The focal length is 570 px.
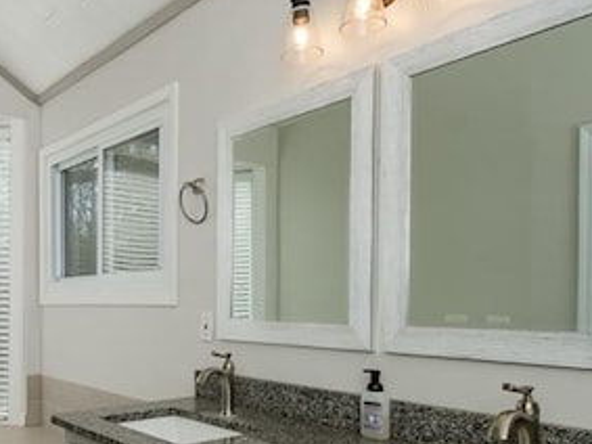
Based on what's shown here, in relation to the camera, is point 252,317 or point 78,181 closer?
point 252,317

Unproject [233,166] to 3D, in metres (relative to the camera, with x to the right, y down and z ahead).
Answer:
(-0.24, -0.19, 2.05)

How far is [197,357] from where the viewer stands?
6.85 ft

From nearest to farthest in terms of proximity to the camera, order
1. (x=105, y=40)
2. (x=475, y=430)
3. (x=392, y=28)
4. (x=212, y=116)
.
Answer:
(x=475, y=430)
(x=392, y=28)
(x=212, y=116)
(x=105, y=40)

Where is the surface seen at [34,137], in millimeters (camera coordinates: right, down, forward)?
(-1498, -495, 3100)

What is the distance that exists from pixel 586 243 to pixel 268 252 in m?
0.90

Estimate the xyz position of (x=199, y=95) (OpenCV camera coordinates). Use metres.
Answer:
(-0.38, -0.47, 2.21)

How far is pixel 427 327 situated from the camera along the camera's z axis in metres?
1.52

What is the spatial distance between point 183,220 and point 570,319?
53.2 inches

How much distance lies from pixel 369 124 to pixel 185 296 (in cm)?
95

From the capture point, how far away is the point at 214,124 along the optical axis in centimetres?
213

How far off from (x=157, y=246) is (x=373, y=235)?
3.43ft

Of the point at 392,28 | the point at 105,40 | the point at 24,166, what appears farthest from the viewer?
the point at 24,166

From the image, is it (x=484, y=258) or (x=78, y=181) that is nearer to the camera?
(x=484, y=258)

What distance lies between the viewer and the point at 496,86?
4.90 feet

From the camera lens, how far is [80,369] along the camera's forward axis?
2676 millimetres

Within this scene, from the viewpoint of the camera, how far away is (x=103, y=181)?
106 inches

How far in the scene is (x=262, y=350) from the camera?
1.88 meters

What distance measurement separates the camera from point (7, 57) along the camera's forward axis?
290cm

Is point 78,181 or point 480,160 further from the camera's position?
point 78,181

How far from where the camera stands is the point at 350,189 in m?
1.71

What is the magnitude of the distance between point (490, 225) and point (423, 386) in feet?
1.38

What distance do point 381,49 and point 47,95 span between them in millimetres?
2096
